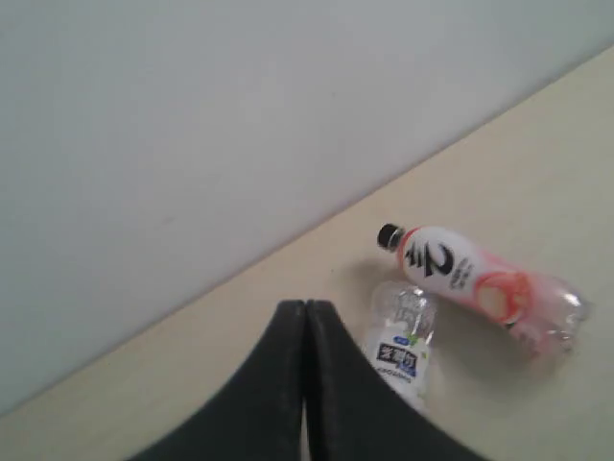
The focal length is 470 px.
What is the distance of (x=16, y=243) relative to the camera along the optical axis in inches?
17.19

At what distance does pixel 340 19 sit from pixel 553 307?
1.081ft

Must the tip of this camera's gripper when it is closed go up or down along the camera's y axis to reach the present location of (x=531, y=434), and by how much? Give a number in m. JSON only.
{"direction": "down", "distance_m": 0.150}

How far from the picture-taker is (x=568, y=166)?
57.8cm

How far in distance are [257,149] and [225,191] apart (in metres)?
0.059

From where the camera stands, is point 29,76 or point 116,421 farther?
point 116,421

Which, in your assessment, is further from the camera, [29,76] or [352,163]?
[352,163]

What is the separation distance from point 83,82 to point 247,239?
26.3 centimetres

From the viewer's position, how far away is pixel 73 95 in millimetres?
391

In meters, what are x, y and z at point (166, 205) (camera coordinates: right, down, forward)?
(-0.145, -0.005, 0.495)

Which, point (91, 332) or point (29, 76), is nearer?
point (29, 76)

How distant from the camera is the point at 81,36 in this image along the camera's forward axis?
369 mm

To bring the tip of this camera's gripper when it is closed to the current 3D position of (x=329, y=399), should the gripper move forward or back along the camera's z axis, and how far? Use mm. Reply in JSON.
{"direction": "back", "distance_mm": 45}

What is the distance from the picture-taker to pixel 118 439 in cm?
48.7

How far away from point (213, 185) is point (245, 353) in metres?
0.186

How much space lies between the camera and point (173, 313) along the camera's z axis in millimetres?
586

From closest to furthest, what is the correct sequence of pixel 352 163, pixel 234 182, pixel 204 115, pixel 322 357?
pixel 322 357
pixel 204 115
pixel 234 182
pixel 352 163

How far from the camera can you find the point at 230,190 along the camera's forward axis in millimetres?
528

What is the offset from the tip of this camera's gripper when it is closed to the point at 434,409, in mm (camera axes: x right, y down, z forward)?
(112, 144, 300)

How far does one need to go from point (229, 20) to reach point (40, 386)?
1.499 ft

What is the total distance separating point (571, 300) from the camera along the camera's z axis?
39.3 centimetres

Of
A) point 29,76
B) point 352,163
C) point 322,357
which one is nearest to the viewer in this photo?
point 322,357

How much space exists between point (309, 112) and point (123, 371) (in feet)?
1.190

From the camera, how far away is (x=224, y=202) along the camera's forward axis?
53.3 centimetres

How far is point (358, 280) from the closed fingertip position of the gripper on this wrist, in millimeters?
430

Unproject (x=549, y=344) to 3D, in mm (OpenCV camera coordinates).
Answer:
(205, 113, 400)

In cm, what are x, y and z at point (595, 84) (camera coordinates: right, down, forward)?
(41.1, -17.6, 67.5)
